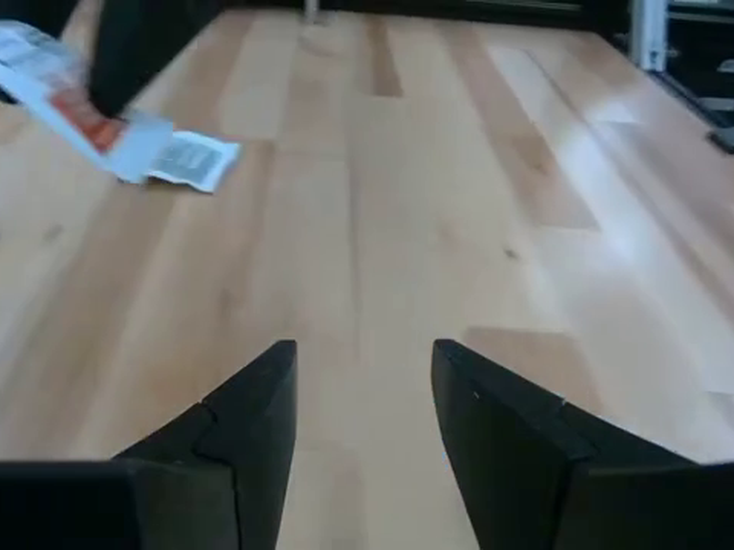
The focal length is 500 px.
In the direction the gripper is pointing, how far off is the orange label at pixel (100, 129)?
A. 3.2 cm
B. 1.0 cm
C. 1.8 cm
A
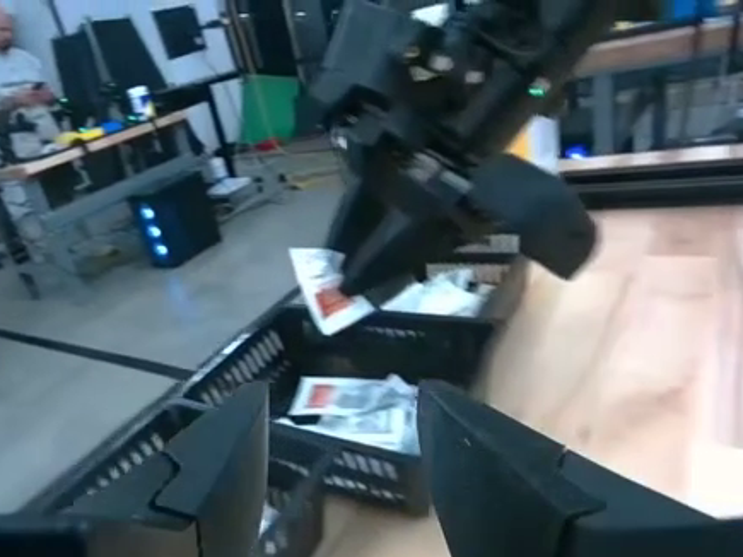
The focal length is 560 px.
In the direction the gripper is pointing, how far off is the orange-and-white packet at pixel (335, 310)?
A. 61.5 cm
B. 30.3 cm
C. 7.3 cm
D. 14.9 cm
D
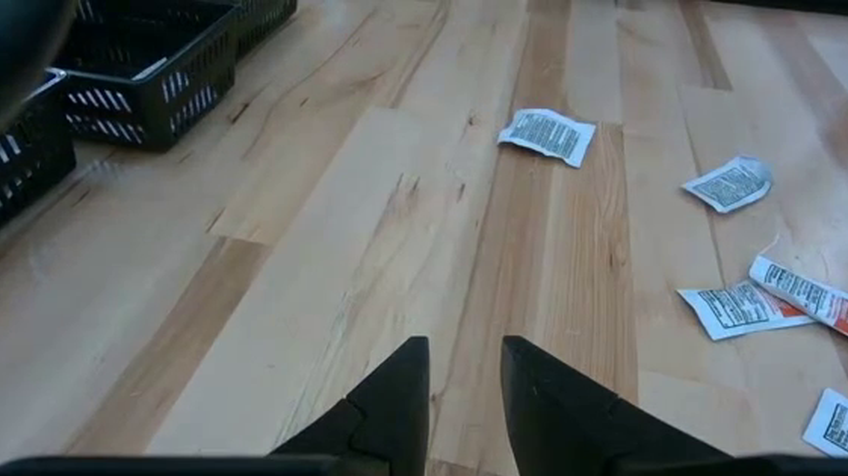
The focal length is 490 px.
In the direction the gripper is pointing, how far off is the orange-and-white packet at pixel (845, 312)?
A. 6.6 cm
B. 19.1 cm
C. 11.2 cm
C
